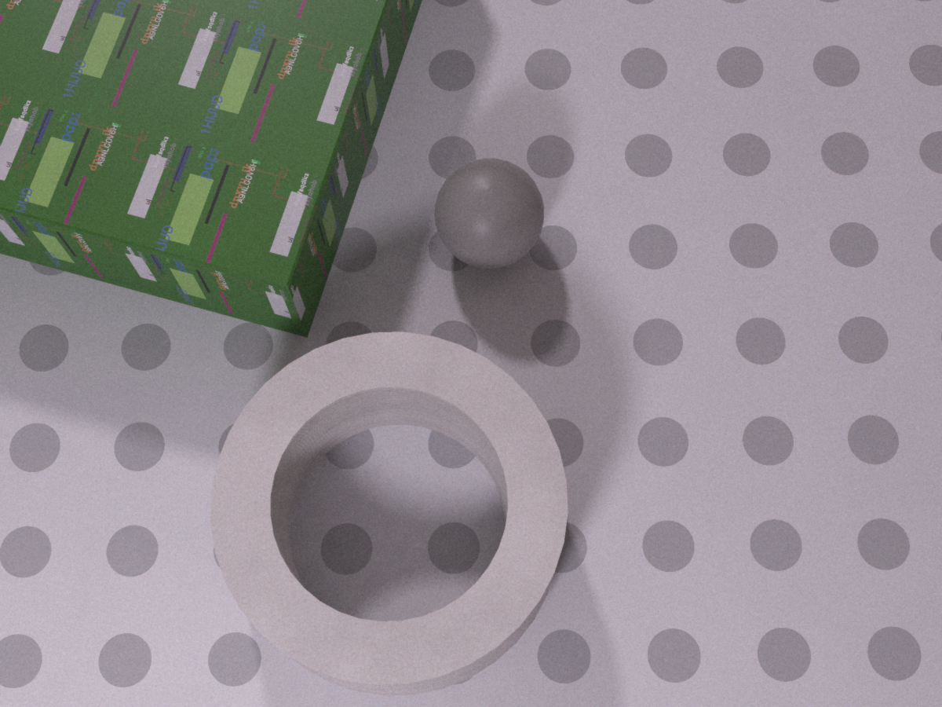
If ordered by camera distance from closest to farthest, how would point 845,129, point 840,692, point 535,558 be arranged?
point 535,558 < point 840,692 < point 845,129

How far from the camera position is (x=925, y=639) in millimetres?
477

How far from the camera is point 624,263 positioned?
520 mm

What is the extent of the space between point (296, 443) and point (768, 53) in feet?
0.80

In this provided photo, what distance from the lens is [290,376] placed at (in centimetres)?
45.8

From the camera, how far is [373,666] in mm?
429

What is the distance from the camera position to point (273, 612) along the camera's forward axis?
434 millimetres

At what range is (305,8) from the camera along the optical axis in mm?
493

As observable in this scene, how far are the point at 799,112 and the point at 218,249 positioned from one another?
23.1cm

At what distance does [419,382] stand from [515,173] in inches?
3.48

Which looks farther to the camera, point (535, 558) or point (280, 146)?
point (280, 146)

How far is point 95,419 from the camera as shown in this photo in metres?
0.50

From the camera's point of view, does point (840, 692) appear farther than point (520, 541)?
Yes

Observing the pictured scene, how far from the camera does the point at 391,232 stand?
0.53m

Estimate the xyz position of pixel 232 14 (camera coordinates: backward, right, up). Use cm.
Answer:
(-49.2, -8.4, 12.0)

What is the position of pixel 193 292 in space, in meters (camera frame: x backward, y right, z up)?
(-0.498, -0.099, 0.022)

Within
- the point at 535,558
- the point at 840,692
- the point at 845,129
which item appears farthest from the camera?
the point at 845,129

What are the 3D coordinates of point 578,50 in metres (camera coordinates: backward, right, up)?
(-0.548, 0.042, 0.119)

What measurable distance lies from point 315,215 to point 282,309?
36mm

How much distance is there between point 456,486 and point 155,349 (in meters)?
0.12

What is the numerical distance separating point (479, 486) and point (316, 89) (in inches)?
5.92

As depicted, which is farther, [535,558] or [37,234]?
[37,234]

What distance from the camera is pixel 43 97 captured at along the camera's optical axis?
48.3 cm
